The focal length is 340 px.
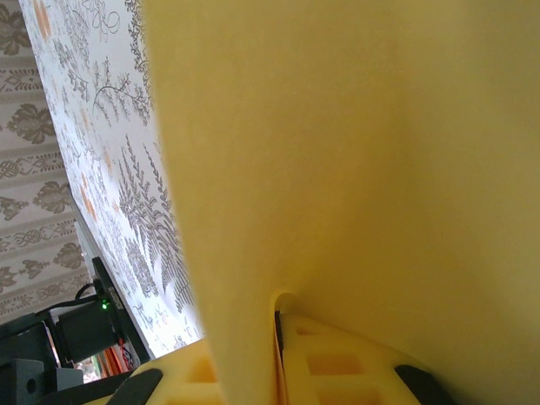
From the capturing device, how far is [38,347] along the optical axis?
1.202 ft

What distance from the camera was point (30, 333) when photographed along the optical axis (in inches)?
14.36

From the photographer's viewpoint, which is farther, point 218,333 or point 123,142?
point 123,142

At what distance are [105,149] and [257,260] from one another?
197mm

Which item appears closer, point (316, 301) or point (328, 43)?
point (328, 43)

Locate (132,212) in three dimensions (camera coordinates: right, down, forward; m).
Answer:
(-0.092, 0.007, 0.228)

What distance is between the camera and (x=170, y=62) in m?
0.107

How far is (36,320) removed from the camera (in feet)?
1.251

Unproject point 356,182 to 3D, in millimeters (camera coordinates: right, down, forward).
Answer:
(17, -4, 65)

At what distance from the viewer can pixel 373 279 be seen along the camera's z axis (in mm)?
67

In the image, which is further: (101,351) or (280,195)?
(101,351)

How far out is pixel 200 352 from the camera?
0.229ft

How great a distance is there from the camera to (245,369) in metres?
0.068

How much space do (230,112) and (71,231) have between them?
711 millimetres

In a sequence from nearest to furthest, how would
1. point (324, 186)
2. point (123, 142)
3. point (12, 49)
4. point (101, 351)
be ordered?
1. point (324, 186)
2. point (123, 142)
3. point (101, 351)
4. point (12, 49)

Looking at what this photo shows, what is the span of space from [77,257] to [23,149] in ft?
0.831

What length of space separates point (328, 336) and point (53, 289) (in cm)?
80.7

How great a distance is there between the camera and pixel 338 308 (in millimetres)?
77

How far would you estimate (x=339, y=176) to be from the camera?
0.068 m

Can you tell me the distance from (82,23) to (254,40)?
178 mm

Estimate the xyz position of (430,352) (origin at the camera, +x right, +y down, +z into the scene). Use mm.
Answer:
(29, 27, 61)

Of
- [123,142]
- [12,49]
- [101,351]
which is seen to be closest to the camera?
[123,142]

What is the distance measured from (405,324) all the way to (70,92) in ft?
1.106
